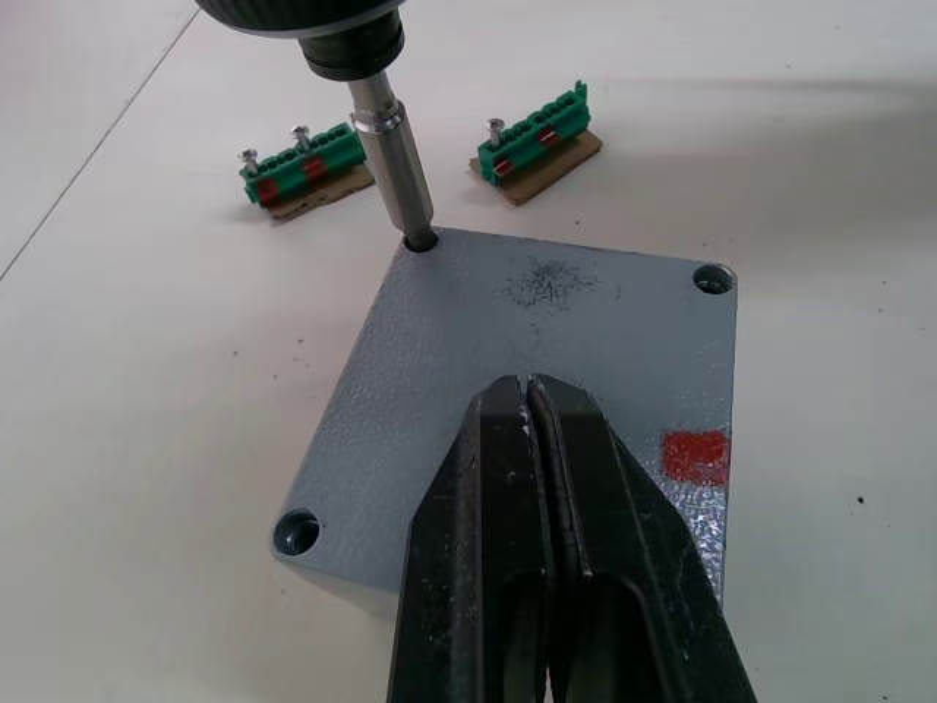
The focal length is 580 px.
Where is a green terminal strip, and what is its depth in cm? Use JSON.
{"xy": [561, 120], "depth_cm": 21.1}
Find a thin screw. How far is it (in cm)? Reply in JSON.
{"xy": [495, 125], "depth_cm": 19.9}
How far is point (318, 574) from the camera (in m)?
0.095
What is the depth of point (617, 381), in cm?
10.5
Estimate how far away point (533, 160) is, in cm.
21.3
